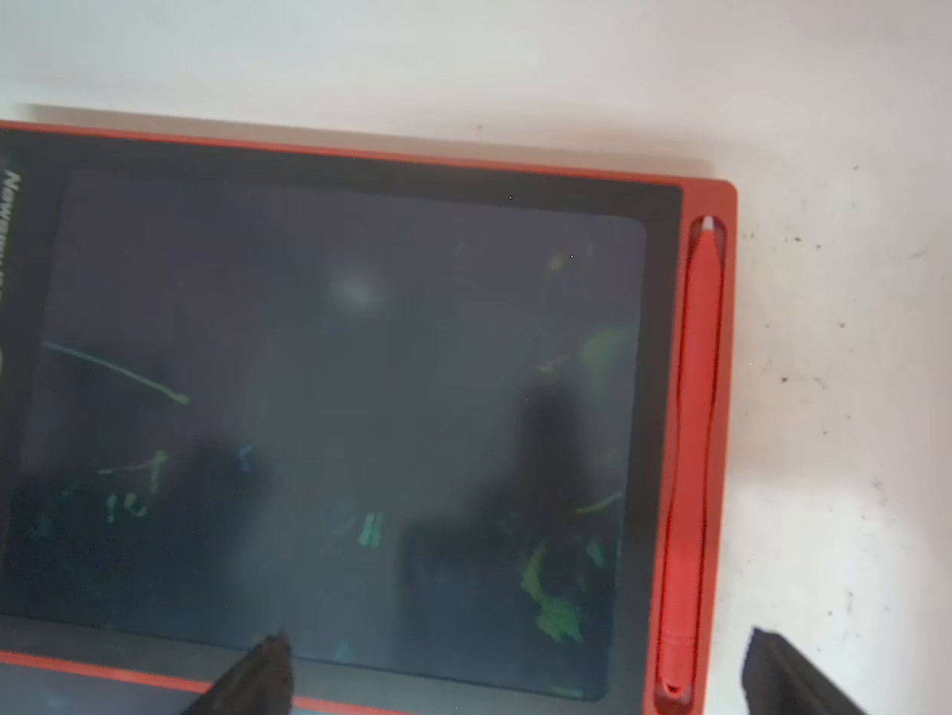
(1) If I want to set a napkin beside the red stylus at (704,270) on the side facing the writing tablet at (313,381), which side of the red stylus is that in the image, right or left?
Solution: left
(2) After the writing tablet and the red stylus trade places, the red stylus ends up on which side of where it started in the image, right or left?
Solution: left
